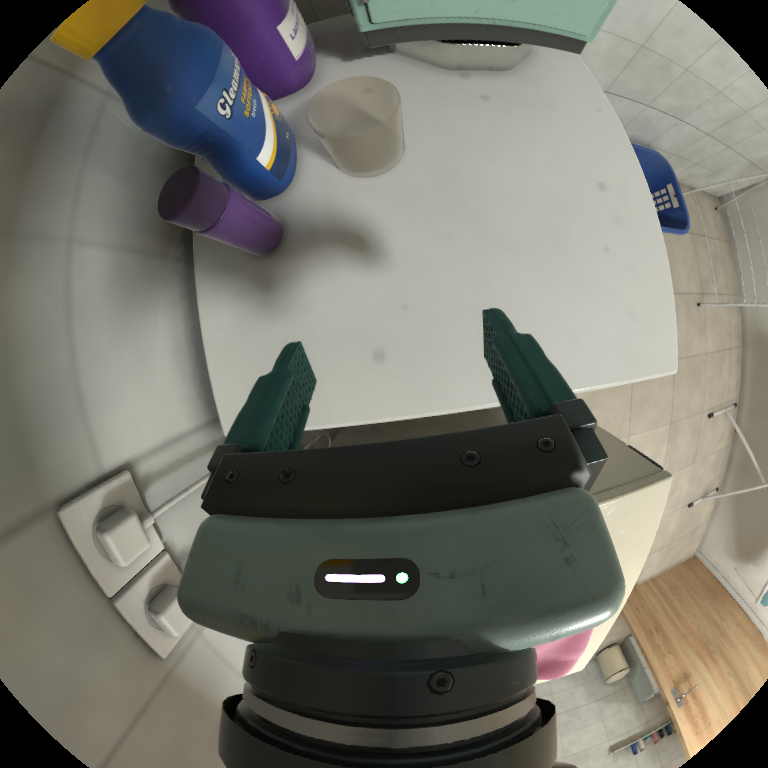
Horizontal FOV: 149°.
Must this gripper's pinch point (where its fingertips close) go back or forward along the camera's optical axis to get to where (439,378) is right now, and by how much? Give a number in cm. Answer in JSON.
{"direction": "forward", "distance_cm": 10.7}

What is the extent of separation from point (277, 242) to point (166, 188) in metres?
0.13

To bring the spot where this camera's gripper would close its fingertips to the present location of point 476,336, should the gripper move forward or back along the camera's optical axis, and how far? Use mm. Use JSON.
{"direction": "forward", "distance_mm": 96}

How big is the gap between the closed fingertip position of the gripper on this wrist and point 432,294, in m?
0.12

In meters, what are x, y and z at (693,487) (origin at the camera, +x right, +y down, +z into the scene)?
(1.972, 0.660, 1.012)

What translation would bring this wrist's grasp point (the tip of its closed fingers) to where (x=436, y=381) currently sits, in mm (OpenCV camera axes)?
(42, 17, 108)

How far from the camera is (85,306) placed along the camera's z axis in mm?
149

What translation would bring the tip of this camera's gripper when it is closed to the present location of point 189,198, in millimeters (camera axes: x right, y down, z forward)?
(-126, -96, -25)

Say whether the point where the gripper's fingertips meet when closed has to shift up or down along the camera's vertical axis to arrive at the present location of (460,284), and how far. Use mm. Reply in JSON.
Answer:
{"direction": "up", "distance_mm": 68}

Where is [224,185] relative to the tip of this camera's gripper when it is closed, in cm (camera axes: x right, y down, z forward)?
(-12.0, -12.4, 0.2)

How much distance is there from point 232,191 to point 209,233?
0.04 m

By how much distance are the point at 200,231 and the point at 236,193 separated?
39 mm

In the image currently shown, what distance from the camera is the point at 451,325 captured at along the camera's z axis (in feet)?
0.82

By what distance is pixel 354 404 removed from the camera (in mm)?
274

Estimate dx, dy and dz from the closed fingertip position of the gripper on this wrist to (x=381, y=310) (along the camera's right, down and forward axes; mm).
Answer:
(-7, -46, 102)

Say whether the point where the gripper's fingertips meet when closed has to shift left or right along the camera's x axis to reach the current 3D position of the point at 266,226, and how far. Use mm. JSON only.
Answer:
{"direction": "left", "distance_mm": 108}

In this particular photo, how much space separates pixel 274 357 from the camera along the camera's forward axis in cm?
27.6

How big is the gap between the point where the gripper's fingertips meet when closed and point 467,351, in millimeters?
122

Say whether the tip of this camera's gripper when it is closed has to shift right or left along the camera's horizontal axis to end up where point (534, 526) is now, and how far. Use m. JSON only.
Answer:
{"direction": "right", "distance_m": 0.022}

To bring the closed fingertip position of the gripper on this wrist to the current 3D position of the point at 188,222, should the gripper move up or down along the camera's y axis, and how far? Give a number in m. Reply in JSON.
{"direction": "up", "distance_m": 0.089}
